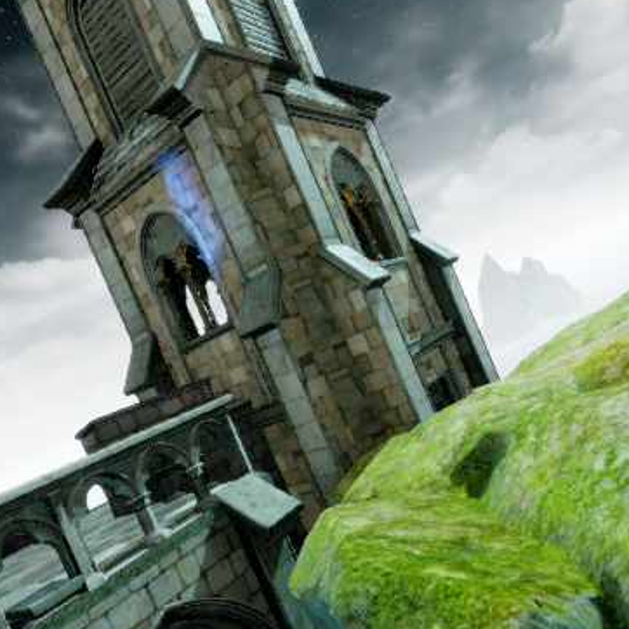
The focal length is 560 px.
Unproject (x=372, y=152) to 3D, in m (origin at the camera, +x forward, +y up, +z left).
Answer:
(15.03, 4.31, -1.63)

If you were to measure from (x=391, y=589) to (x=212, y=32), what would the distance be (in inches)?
492

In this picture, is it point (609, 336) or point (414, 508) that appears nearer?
point (414, 508)

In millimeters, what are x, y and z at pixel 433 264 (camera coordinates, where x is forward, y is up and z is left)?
(14663, 1294, -3233)

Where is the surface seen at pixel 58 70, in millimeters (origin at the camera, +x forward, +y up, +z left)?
(15264, 6108, 6344)

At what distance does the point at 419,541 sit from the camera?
439 cm

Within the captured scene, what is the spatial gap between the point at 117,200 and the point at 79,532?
8973mm

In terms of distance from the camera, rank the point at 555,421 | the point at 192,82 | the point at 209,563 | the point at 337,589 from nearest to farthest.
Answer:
the point at 337,589 < the point at 555,421 < the point at 209,563 < the point at 192,82

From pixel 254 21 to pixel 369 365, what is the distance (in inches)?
360

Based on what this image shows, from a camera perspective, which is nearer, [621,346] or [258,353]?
[621,346]

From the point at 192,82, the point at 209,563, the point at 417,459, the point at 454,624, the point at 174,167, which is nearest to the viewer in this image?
the point at 454,624

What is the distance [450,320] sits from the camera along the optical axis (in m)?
14.5

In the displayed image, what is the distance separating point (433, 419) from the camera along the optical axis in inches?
367

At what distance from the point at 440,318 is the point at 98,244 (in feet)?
28.8

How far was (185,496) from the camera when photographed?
9.22m

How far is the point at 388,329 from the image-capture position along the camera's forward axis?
11376mm

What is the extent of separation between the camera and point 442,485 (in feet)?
22.5

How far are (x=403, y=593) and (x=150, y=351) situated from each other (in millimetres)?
11049

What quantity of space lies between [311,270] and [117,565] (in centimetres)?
682

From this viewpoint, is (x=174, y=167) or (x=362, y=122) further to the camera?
(x=362, y=122)

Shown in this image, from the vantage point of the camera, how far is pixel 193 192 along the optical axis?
12358 mm

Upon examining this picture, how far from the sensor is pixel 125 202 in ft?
44.7

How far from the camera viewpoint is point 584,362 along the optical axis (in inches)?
280
